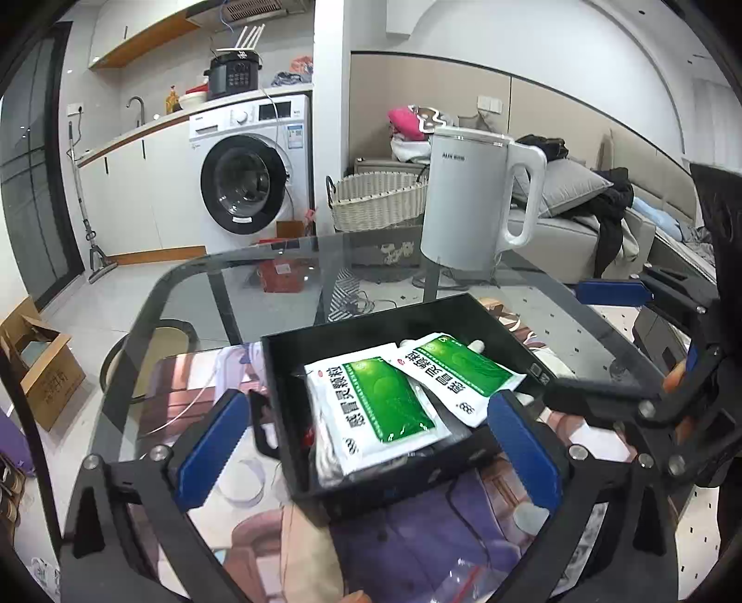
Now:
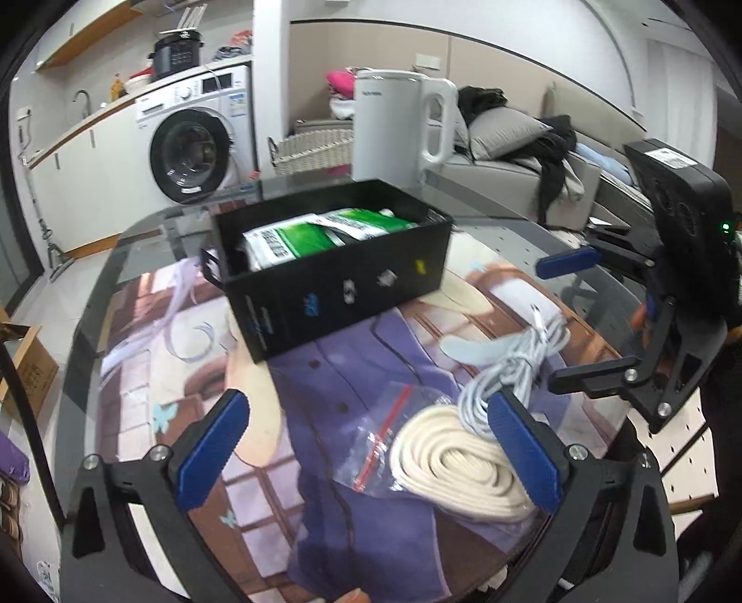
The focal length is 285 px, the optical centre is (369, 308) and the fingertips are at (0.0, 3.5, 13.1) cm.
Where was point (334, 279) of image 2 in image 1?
[420, 468]
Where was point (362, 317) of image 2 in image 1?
[440, 482]
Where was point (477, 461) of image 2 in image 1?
out of view
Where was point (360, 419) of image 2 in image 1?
[424, 598]
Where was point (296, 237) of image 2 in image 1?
[373, 390]
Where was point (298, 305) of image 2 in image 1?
[376, 491]
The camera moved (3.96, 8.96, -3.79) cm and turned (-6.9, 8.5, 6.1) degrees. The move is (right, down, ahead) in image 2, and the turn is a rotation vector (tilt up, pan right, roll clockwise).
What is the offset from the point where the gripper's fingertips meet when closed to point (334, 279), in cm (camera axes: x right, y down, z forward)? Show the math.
Match in image 1: (420, 468)
Lens distortion: too large to triangulate
Depth: about 18.6 cm
Right of the camera = (x - centre x) * depth / focal length = (334 - 369) * 18.6 / 285 = -2.3 cm
Down from the camera = (y - centre y) * depth / focal length = (279 - 308) * 18.6 / 285 = -1.9 cm
From the fingertips = (right, down, depth) - fingertips = (-2.3, -1.9, 18.6) - (0.0, 3.5, 13.1) = (-2.3, -5.4, 5.5) cm
If I closed now, would that point be between the fingertips? no
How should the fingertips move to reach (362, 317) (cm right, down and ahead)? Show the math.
Match in image 1: (440, 482)
Lens distortion: too large to triangulate
Depth: about 22.5 cm
Right of the camera = (x - centre x) * depth / focal length = (362 - 369) * 22.5 / 285 = -0.6 cm
Down from the camera = (y - centre y) * depth / focal length = (317 - 308) * 22.5 / 285 = 0.7 cm
From the fingertips = (right, down, depth) - fingertips = (-0.6, 0.7, 22.5) - (0.0, 3.5, 13.1) = (-0.6, -2.8, 9.4) cm
If I closed now, would that point be between the fingertips? no
